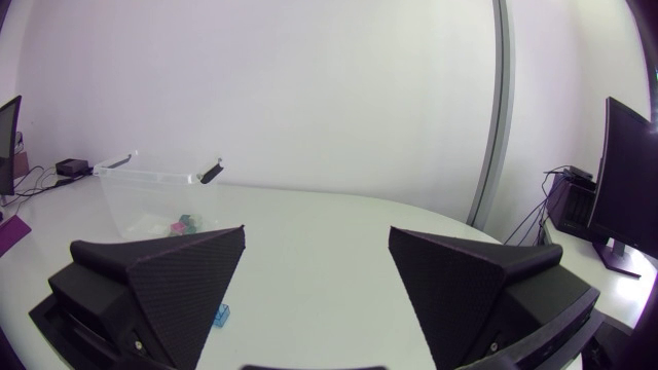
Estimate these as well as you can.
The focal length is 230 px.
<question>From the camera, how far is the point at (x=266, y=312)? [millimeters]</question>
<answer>Approximately 306 mm.</answer>
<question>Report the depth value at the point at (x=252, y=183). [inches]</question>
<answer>Approximately 32.2 in.</answer>
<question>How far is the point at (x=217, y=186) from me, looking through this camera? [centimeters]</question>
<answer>Approximately 77.6 cm.</answer>
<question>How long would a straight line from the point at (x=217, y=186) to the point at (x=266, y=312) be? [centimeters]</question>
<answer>Approximately 57.3 cm.</answer>
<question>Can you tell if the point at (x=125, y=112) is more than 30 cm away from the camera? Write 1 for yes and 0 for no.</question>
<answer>1</answer>
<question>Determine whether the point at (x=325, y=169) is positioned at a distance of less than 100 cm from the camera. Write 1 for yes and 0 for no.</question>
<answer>1</answer>
